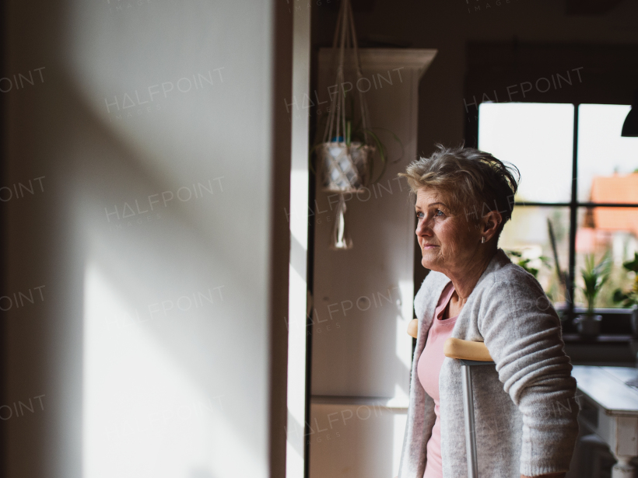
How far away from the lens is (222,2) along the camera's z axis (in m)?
0.89

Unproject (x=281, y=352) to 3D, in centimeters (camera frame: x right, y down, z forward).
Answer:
(-5, 16, 93)

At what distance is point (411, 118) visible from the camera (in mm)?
2579

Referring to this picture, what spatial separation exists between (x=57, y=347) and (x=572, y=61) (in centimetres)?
395

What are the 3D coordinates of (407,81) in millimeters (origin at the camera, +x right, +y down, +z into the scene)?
(324, -583, 2577)

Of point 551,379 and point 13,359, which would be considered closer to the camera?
point 13,359

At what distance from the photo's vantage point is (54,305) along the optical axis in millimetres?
885

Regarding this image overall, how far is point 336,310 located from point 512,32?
7.99 feet

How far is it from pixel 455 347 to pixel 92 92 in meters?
0.92

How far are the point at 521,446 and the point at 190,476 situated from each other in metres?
0.86

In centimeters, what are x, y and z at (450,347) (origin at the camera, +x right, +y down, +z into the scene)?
(28, 23, 145)

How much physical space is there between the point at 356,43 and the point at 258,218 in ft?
5.90

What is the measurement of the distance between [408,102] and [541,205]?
2010 mm

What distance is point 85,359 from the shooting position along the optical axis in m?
0.89

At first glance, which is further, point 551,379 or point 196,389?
point 551,379

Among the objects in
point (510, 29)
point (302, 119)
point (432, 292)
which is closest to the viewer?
point (432, 292)

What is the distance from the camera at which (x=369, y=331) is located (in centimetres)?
256

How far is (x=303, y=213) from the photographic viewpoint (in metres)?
2.32

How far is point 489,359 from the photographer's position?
4.73ft

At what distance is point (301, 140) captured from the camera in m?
2.37

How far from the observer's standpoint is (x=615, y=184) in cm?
429

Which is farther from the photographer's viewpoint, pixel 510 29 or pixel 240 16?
pixel 510 29

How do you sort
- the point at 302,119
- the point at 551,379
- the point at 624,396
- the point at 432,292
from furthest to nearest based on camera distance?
the point at 624,396 > the point at 302,119 > the point at 432,292 > the point at 551,379
